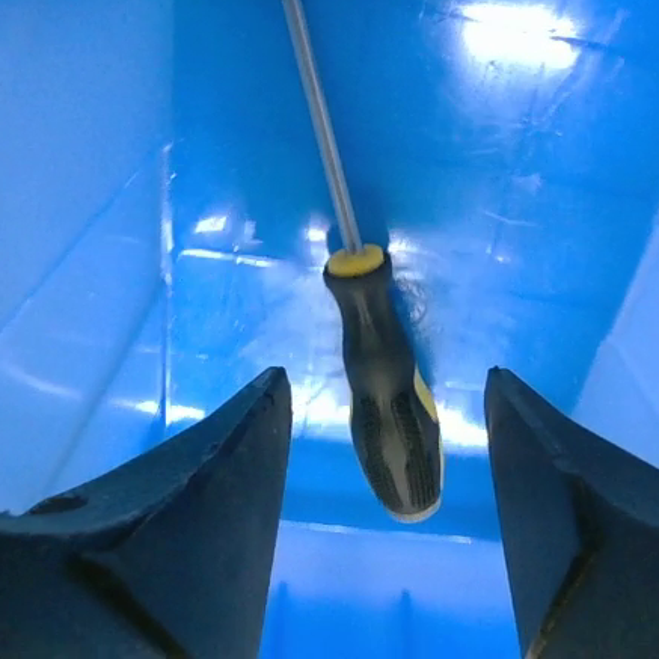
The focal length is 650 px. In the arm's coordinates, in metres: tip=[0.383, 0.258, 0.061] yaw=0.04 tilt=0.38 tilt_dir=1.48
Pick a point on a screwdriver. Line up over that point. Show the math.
Screwdriver: pixel (377, 358)
Where the gripper would land: (386, 317)
Error right in the picture ≈ -0.002 m
Error up in the picture ≈ -0.011 m
Picture right, in the arm's axes = (cos(yaw), sin(yaw)) = (cos(0.04), sin(0.04)) = (0.999, 0.040)
Picture up, in the arm's axes = (-sin(yaw), cos(yaw)) = (-0.040, 0.999)
Move = error right * picture right + error up * picture up = -0.002 * (0.999, 0.040) + (-0.011) * (-0.040, 0.999) = (-0.002, -0.011) m
Goal = tip + move = (0.383, 0.258) + (-0.002, -0.011) = (0.381, 0.247) m
Length of the move = sqrt((-0.002)^2 + (-0.011)^2) = 0.011 m
Lined up to begin with (within 0.02 m)? 0.011 < 0.02, so yes
